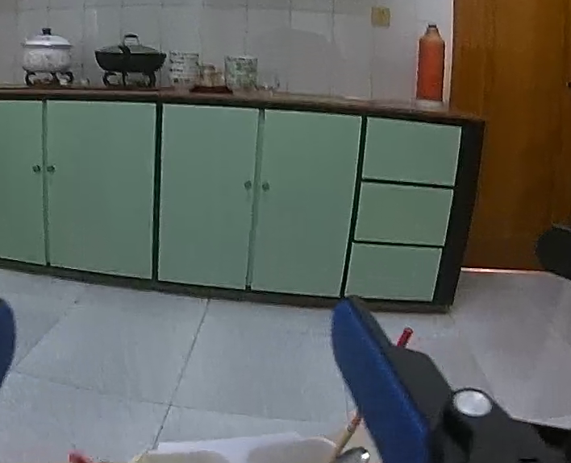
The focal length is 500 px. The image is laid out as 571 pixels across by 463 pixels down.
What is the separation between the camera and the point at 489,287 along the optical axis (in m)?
2.25

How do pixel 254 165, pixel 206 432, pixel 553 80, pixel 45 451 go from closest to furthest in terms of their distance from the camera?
pixel 45 451 < pixel 206 432 < pixel 254 165 < pixel 553 80

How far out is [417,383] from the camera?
106mm

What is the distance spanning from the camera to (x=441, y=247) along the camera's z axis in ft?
6.06

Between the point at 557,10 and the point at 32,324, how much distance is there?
8.959 ft

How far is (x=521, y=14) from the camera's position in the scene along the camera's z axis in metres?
2.07

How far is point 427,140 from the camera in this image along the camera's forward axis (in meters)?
1.72

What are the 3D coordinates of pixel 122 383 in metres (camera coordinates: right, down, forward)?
(-0.447, 0.447, 1.324)

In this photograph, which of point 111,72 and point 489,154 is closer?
point 111,72

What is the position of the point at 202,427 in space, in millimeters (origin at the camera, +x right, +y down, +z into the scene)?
(-192, 510, 1204)

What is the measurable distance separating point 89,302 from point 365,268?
1049 mm

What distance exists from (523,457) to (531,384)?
5.518ft

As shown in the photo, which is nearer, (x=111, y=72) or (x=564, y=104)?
(x=111, y=72)

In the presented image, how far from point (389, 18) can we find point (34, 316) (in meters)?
1.95

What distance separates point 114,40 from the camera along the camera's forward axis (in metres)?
2.11

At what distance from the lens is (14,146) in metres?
1.73

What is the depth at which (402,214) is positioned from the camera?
1.80 meters

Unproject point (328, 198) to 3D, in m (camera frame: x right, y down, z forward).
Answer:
(0.157, -0.116, 1.786)

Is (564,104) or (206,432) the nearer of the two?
(206,432)

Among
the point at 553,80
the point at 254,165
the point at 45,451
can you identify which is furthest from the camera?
the point at 553,80

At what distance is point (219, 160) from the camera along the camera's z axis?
68.72 inches

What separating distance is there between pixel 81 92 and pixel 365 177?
1.09 m

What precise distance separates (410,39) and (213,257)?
4.336ft
